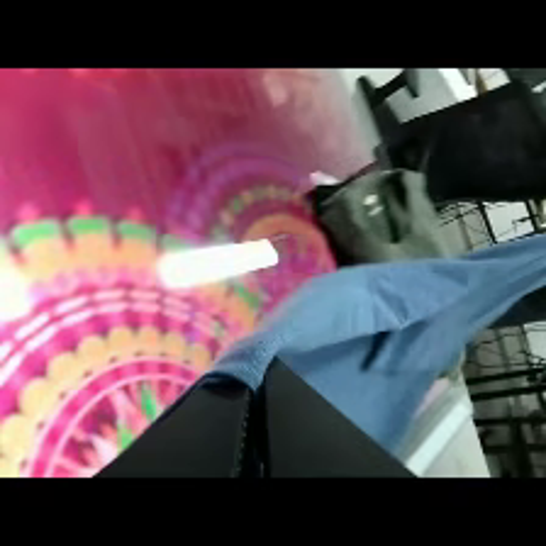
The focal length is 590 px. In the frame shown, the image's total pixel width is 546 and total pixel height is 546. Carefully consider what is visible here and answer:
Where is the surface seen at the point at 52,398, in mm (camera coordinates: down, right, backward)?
(96, -167, -484)

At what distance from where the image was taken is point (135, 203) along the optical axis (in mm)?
626

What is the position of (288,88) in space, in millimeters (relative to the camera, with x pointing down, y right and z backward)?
(-326, 58, -986)

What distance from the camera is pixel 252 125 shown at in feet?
2.830

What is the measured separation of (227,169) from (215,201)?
65 millimetres

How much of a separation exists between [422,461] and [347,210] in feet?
1.442

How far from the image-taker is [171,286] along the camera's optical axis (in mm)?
628

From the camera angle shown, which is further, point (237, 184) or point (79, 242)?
point (237, 184)

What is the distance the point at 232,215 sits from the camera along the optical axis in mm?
756

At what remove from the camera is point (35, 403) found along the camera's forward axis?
1.548ft

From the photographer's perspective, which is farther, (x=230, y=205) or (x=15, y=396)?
(x=230, y=205)

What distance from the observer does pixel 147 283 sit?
59.6 centimetres

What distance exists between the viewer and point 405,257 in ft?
3.154

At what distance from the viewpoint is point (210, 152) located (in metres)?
0.762

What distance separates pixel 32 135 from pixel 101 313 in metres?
0.179

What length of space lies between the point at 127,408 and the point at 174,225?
22.2cm

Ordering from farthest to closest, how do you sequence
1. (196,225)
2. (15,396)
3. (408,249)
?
(408,249), (196,225), (15,396)

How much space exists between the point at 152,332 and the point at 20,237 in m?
0.155

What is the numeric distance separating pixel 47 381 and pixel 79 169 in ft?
0.708

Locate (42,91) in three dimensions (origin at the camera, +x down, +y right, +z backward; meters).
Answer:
(-0.187, -0.207, -0.573)

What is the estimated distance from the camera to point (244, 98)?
86.1 centimetres

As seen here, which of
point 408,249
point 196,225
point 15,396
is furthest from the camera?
point 408,249

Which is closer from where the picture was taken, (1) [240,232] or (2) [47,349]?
(2) [47,349]
